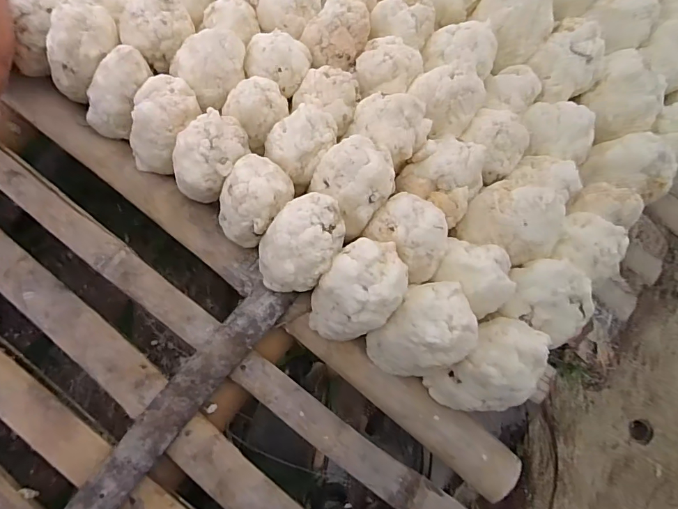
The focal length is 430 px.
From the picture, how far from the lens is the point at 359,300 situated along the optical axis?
32.9cm

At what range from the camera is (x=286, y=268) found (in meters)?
0.348

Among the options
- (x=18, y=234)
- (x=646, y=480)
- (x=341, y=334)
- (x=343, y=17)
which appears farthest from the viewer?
(x=646, y=480)

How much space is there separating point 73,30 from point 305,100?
0.222 metres

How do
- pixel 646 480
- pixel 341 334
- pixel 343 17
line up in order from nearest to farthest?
pixel 341 334, pixel 343 17, pixel 646 480

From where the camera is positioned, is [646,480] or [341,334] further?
[646,480]

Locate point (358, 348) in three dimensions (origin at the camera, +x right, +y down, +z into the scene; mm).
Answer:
(17, 85, 392)

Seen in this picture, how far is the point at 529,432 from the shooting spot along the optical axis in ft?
3.736

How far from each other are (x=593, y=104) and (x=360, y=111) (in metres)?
0.232

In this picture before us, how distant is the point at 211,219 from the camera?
421 millimetres

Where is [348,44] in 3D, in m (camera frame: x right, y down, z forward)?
(0.008, -0.200, 0.413)

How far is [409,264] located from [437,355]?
0.074 m

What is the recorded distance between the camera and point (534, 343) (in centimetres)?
34.2

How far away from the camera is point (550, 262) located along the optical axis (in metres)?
0.362

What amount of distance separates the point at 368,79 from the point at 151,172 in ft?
0.770

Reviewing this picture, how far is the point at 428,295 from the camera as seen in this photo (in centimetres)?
34.0

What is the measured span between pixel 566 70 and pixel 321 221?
28.5 centimetres

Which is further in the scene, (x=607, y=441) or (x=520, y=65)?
(x=607, y=441)

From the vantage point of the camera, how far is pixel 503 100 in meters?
0.426

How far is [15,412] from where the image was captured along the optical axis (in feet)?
1.169

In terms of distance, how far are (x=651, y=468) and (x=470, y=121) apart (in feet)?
3.918

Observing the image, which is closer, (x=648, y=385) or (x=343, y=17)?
(x=343, y=17)

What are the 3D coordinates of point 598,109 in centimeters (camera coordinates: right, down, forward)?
(24.9, -14.0, 43.4)
